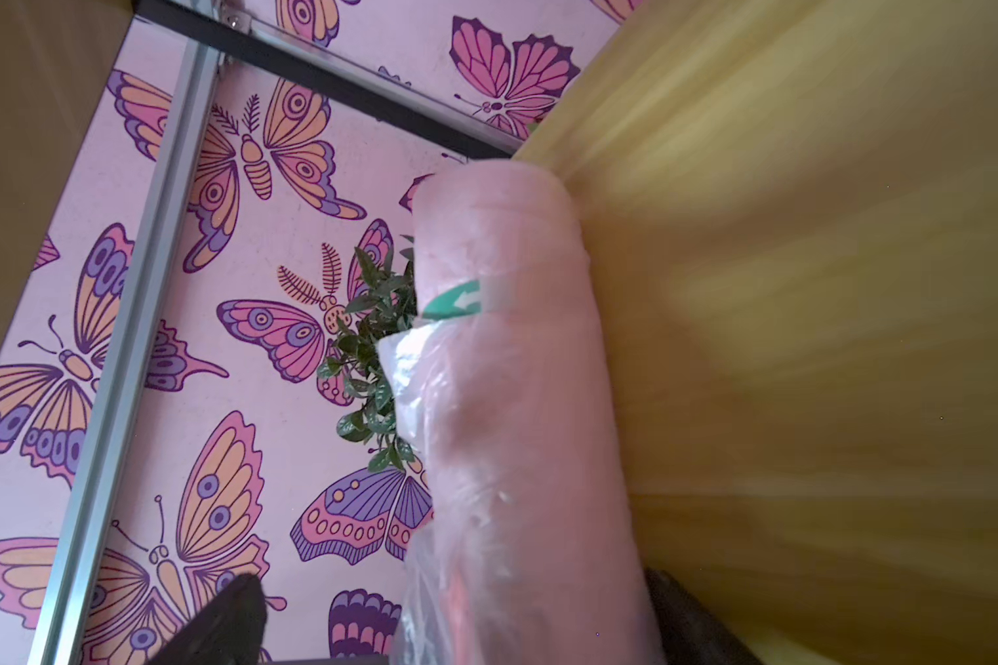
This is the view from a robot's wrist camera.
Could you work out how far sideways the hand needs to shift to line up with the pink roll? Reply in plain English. About 1.3 centimetres to the right, I think.
